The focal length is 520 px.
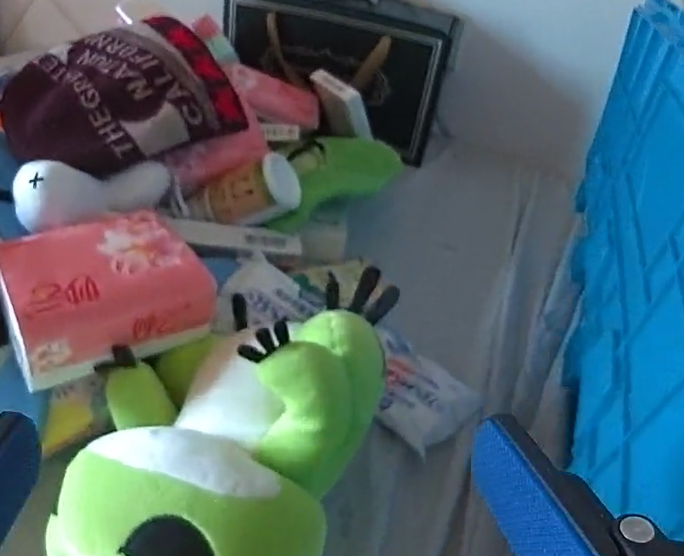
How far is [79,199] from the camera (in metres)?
0.314

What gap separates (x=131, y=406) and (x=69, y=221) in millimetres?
142

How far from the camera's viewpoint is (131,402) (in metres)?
0.246

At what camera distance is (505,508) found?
9.9 cm

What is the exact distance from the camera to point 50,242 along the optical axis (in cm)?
25.8

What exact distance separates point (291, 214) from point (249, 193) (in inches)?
1.79

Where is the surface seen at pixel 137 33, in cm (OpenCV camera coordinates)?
(-16.2, -20.2, 37.2)

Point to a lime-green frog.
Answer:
(200, 500)

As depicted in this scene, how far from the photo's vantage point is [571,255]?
0.515 m

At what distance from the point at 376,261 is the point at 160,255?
0.833 ft

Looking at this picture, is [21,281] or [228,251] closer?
[21,281]

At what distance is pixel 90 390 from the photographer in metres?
0.257

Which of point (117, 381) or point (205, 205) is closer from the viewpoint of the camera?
point (117, 381)

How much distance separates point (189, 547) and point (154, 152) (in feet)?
0.924

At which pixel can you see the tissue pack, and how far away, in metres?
(107, 288), 0.251 metres

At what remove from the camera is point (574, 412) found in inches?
15.01

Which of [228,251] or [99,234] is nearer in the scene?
[99,234]

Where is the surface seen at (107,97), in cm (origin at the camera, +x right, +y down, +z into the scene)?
(-16.6, -13.2, 33.4)

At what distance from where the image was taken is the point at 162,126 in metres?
0.353
